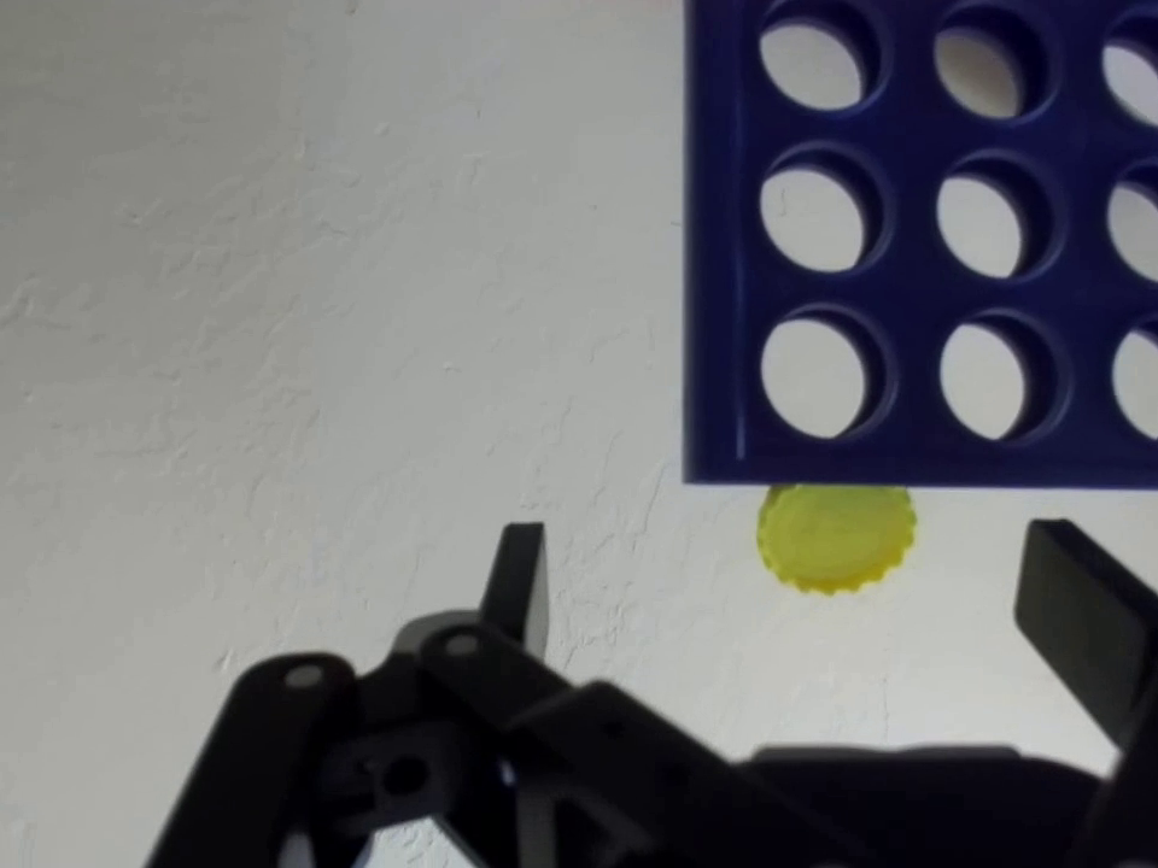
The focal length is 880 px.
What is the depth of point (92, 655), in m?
0.22
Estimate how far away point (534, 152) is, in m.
0.33
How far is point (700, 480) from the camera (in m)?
0.16
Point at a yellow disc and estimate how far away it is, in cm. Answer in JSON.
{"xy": [834, 528], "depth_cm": 17.3}
